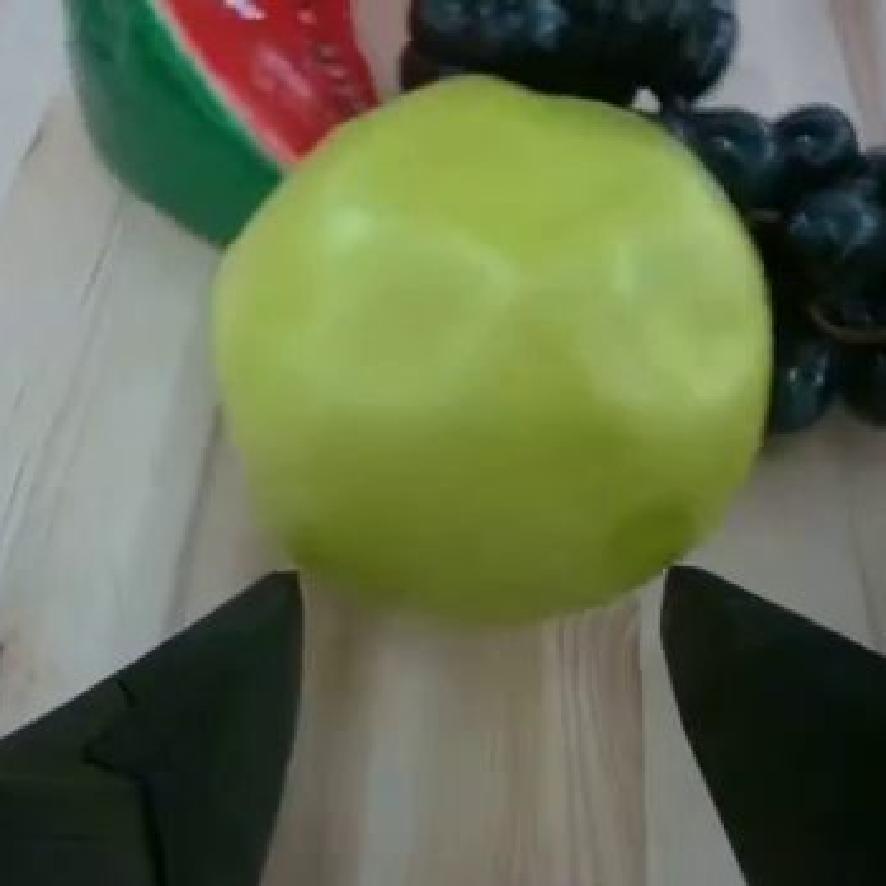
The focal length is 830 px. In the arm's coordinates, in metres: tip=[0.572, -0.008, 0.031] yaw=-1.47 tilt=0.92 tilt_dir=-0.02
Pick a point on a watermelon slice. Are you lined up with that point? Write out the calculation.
Watermelon slice: at (222, 92)
Going straight down, the gripper lands at: (482, 608)
Offset right in the picture ≈ -0.044 m
Offset up in the picture ≈ 0.090 m
Picture right, in the arm's axes = (cos(yaw), sin(yaw)) = (cos(-1.47), sin(-1.47)) = (0.101, -0.995)
Picture up, in the arm's axes = (-sin(yaw), cos(yaw)) = (0.995, 0.101)
Move = offset right × picture right + offset up × picture up = -0.044 × (0.101, -0.995) + 0.090 × (0.995, 0.101) = (0.085, 0.053) m
New position = tip + move = (0.572, -0.008) + (0.085, 0.053) = (0.657, 0.045) m
Length of the move = √(0.085² + 0.053²) = 0.100 m
Lined up (within 0.02 m)? 0.100 ≥ 0.02, so no
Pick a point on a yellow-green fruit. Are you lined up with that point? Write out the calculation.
Yellow-green fruit: at (493, 343)
Going straight down, the gripper lands at: (482, 608)
Offset right in the picture ≈ -0.007 m
Offset up in the picture ≈ 0.013 m
Picture right, in the arm's axes = (cos(yaw), sin(yaw)) = (cos(-1.47), sin(-1.47)) = (0.101, -0.995)
Picture up, in the arm's axes = (-sin(yaw), cos(yaw)) = (0.995, 0.101)
Move = offset right × picture right + offset up × picture up = -0.007 × (0.101, -0.995) + 0.013 × (0.995, 0.101) = (0.012, 0.008) m
New position = tip + move = (0.572, -0.008) + (0.012, 0.008) = (0.584, 0.000) m
Length of the move = √(0.012² + 0.008²) = 0.014 m
Lined up (within 0.02 m)? 0.014 < 0.02, so yes
